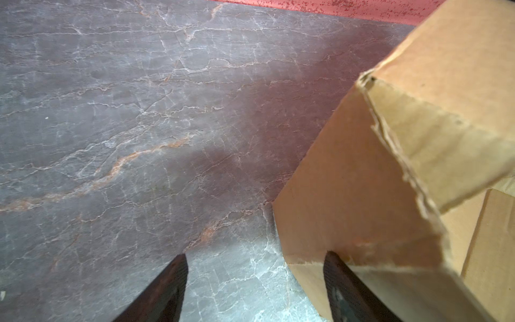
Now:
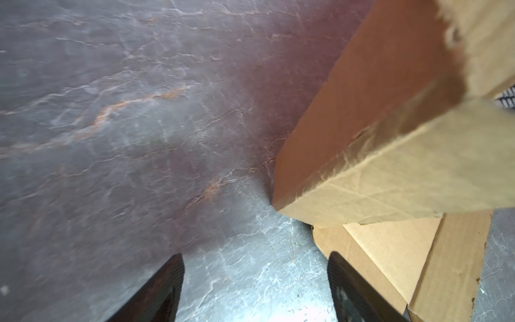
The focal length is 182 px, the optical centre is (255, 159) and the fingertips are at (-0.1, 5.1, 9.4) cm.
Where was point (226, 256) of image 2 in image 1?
[219, 301]
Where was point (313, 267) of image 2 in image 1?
[310, 317]
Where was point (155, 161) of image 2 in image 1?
[159, 206]
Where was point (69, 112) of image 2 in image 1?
[91, 165]
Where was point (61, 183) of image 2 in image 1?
[78, 228]
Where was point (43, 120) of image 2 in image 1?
[70, 173]
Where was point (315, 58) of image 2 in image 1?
[312, 99]
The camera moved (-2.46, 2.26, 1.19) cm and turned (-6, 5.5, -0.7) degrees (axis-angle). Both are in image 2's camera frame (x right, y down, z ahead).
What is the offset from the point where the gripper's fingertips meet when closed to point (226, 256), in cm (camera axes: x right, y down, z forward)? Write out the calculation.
Same point in image 1: (219, 301)
Lens distortion: small
Corrected for the turn = (219, 301) rotated by (6, -5.5, 0.7) degrees = (202, 275)
Parallax in x = 202 - 226 = -24 px
Pixels from centre = 202 - 255 = -53 px
Depth = (focal length * move right - pixels from centre * move ahead) / parallax = (182 * (-2.46) - (-53) * 1.19) / (-24) = (-447.72 - (-63.07)) / (-24) = -384.65 / (-24) = 16.0 cm
Right of the camera ≈ -2.6 cm
Down from the camera ≈ 8.0 cm
Offset = (right, down, depth) - fingertips = (-2.6, 8.0, 16.0) - (-0.1, 5.1, 9.4) = (-2.5, 2.9, 6.6) cm
Between the fingers? no
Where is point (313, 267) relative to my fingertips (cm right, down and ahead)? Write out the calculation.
Same point in image 1: (310, 317)
Lens distortion: small
Corrected for the turn = (310, 317) rotated by (6, -5.5, 0.7) degrees = (286, 284)
Parallax in x = 286 - 313 = -27 px
Pixels from centre = 286 - 255 = 31 px
Depth = (focal length * move right - pixels from centre * move ahead) / parallax = (182 * (-2.46) - 31 * 1.19) / (-27) = (-447.72 - 36.89) / (-27) = -484.61 / (-27) = 17.9 cm
Right of the camera ≈ 5.8 cm
Down from the camera ≈ 9.9 cm
Offset = (right, down, depth) - fingertips = (5.8, 9.9, 17.9) - (-0.1, 5.1, 9.4) = (5.9, 4.8, 8.5) cm
Between the fingers? no
